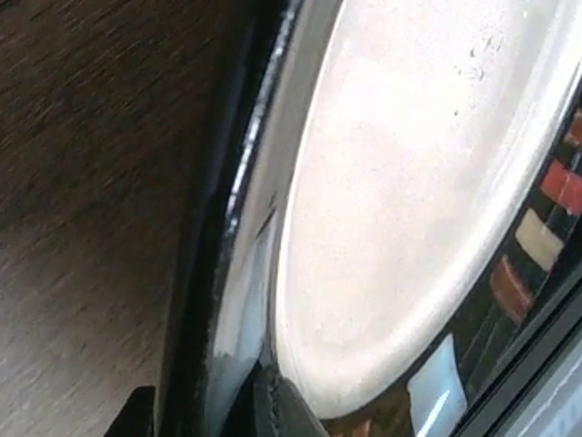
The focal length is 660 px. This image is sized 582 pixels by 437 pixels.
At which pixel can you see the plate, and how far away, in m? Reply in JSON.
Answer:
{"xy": [452, 111], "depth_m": 0.149}

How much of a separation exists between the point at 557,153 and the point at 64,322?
0.15 m

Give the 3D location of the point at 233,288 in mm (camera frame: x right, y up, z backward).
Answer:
(-6, -7, -70)

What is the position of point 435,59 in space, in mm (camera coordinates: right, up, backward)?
(29, 32, -134)

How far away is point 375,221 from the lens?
0.14 meters

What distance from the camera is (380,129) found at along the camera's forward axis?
0.13 meters

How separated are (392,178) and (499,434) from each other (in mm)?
214

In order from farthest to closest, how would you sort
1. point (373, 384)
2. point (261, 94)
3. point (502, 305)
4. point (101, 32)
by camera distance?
1. point (502, 305)
2. point (373, 384)
3. point (101, 32)
4. point (261, 94)

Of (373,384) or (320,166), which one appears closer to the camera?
(320,166)

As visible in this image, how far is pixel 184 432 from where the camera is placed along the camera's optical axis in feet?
0.23

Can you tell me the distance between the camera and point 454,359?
191 mm

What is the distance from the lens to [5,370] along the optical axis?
0.12 m

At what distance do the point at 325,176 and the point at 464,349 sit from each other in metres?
0.10

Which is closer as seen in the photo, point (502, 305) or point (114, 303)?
point (114, 303)

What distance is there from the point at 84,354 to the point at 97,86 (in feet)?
0.18

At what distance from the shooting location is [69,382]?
0.426 feet

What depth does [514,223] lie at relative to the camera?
0.20m

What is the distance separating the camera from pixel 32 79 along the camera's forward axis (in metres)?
0.10
